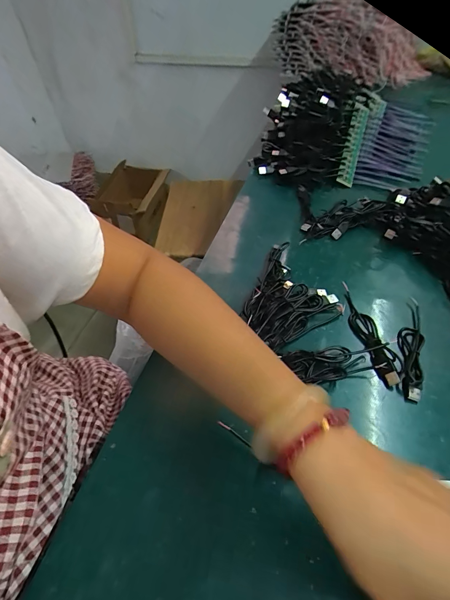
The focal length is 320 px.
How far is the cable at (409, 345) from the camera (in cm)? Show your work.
Edge pixels: (413, 299), (412, 403)
Actual size ≈ 11.8 cm
Size in pixels = √((413 - 412)² + (403 - 299)²) = 104 px
Distance from the camera = focal length × actual size / size in pixels = 320 × 11.8 / 104 = 36.3 cm
